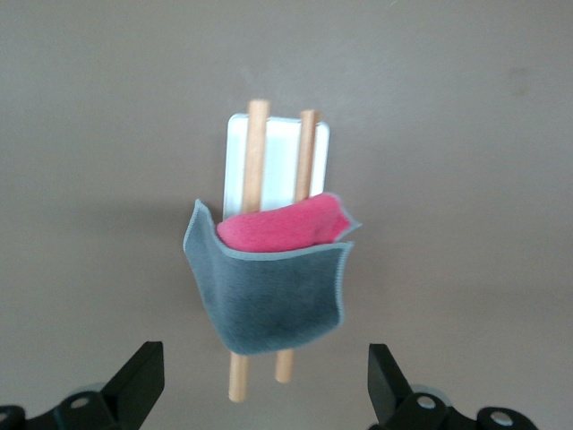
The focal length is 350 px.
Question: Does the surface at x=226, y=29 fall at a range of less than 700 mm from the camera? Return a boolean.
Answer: True

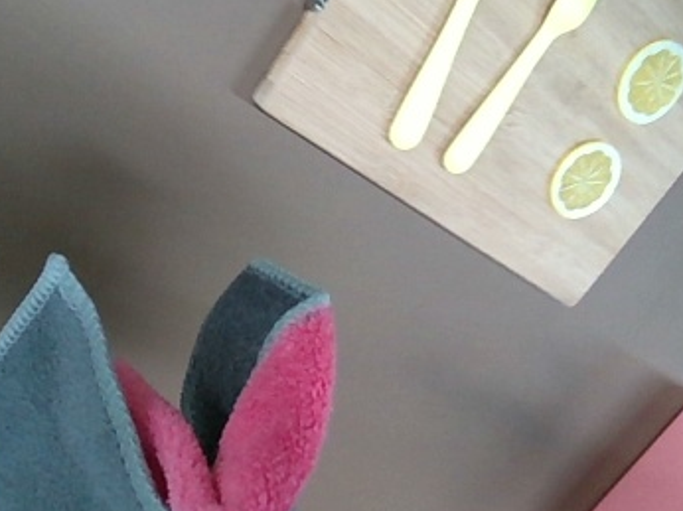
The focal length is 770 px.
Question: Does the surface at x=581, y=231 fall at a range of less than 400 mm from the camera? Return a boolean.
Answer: False

